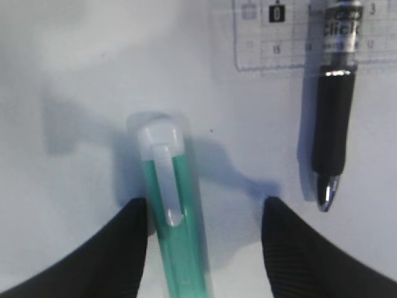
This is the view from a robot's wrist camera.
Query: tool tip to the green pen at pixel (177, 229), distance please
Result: 0.5 in
